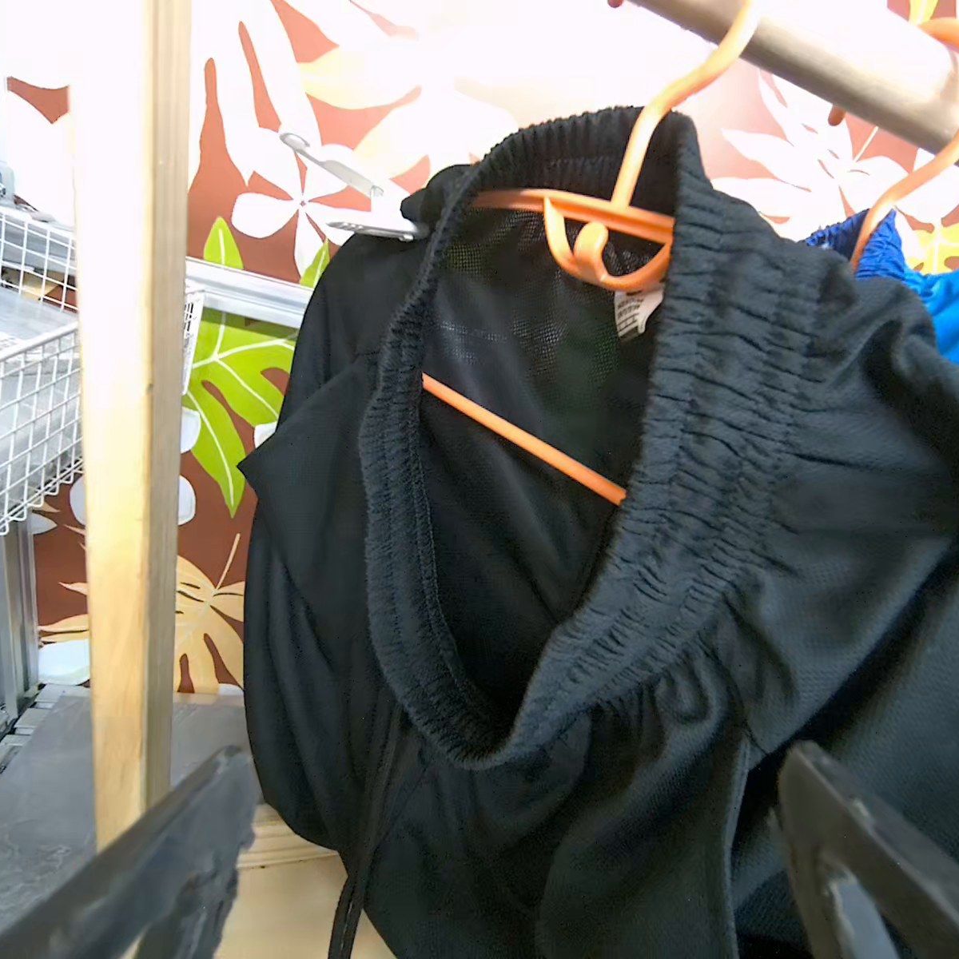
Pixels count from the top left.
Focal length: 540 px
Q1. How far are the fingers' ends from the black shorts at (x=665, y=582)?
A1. 9.5 cm

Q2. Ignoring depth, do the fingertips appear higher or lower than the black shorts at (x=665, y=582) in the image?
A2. lower

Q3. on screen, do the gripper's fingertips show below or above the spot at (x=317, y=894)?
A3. above

